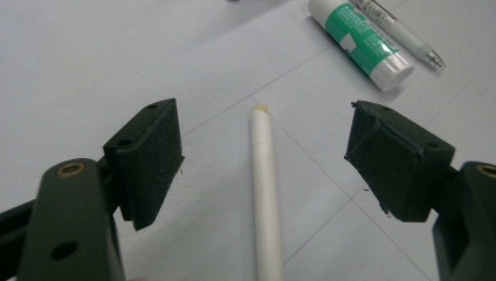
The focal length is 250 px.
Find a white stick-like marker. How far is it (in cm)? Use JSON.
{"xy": [267, 231], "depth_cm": 13.0}
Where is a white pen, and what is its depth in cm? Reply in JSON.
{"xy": [393, 26], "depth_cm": 21.4}
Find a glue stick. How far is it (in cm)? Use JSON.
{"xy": [376, 55], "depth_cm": 17.5}
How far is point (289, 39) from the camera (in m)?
0.207
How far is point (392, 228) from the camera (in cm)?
13.9
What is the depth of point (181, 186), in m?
0.142
